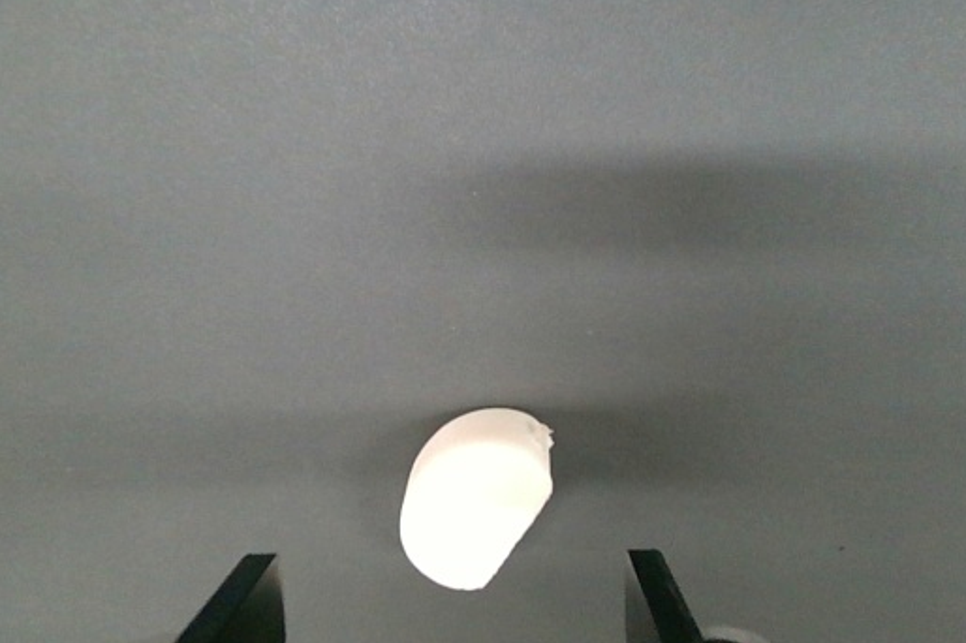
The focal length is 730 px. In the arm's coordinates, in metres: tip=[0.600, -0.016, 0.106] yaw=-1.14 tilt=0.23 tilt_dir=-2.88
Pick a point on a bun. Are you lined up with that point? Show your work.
Bun: at (478, 497)
Going straight down, the gripper lands at: (482, 426)
Offset right in the picture ≈ 0.000 m
Offset up in the picture ≈ -0.020 m
Picture right, in the arm's axes = (cos(yaw), sin(yaw)) = (cos(-1.14), sin(-1.14)) = (0.418, -0.909)
Picture up, in the arm's axes = (-sin(yaw), cos(yaw)) = (0.909, 0.418)
Move = offset right × picture right + offset up × picture up = 0.000 × (0.418, -0.909) + (-0.020) × (0.909, 0.418) = (-0.018, -0.008) m
Goal = tip + move = (0.600, -0.016) + (-0.018, -0.008) = (0.582, -0.024) m
Distance to move = √((-0.018)² + (-0.008)²) = 0.01970 m
Lined up (within 0.02 m)? 0.01970 < 0.02, so yes
